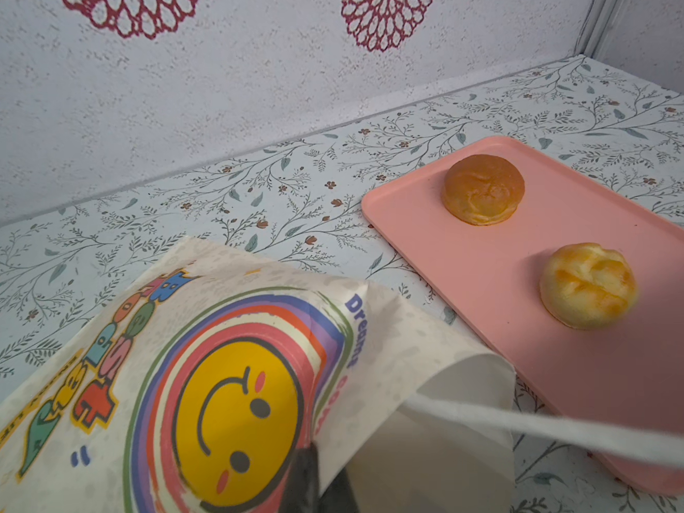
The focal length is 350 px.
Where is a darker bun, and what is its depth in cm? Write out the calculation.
Position in the image: (483, 189)
Edge pixels: (446, 171), (517, 207)
Size in the image = √((517 - 446)² + (207 - 171)²) = 80 px
Physical size ≈ 9.1 cm
Depth = focal length · physical size / size in the image = 350 · 9.1 / 80 = 39.8 cm
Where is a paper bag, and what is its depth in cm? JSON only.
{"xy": [90, 417], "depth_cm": 15.4}
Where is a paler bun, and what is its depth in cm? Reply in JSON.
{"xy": [588, 285], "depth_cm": 30.9}
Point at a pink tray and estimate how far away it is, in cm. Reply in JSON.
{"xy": [656, 390], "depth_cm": 28.8}
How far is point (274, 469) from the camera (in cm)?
9.9
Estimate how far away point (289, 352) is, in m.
0.117
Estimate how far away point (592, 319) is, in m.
0.307
